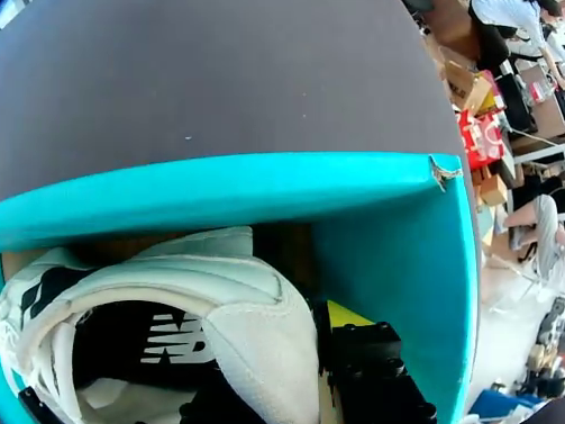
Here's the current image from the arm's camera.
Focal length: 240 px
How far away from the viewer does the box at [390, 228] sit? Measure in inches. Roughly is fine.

3 in

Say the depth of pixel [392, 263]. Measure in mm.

83 mm

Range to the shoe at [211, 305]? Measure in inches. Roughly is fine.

3 in

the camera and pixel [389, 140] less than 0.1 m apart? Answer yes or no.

No

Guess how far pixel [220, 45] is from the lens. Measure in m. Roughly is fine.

0.19 m

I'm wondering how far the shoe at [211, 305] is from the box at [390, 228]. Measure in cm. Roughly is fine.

7 cm

